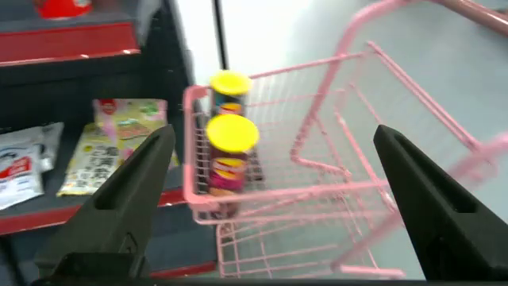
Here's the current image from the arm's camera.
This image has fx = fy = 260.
Input: How wide is the yellow lid at (232, 130), so I know how far to open the claw, in cm? Don't use digits.
Output: seven centimetres
Input: How long would a straight line from the pink cart at (304, 230) to the yellow lid at (232, 130) be, in cm? Don't use digits.
Output: eighty-one centimetres
Input: Which has the larger depth value, the pink cart or the yellow lid at (232, 130)?
Output: the pink cart
